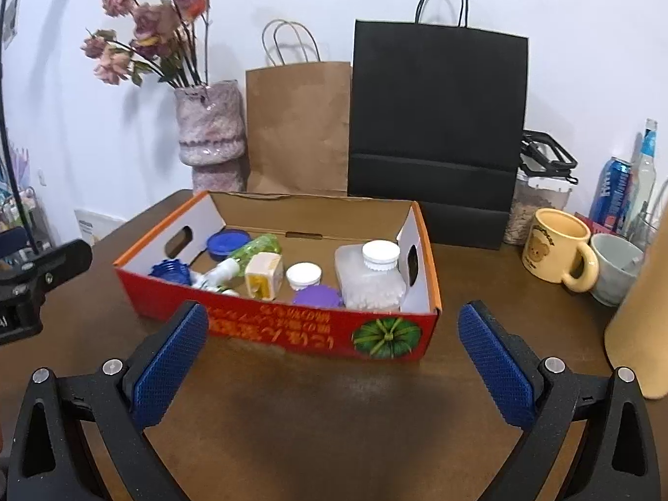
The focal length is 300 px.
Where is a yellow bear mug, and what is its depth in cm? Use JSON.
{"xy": [555, 248], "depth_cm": 32.0}
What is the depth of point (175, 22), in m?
0.346
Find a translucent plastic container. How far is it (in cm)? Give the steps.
Location: (372, 290)
Edge pixels: (337, 278), (402, 278)
Size in pixels = 402 - 337 = 65 px
Actual size ≈ 6.9 cm
Depth = focal length * actual size / size in pixels = 300 * 6.9 / 65 = 31.8 cm
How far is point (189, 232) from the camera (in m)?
0.390
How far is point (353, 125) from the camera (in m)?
0.417
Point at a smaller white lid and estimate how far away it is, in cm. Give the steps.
Location: (381, 255)
Edge pixels: (362, 255), (399, 255)
Size in pixels = 399 - 362 = 37 px
Actual size ≈ 3.8 cm
Depth = focal length * actual size / size in pixels = 300 * 3.8 / 37 = 30.8 cm
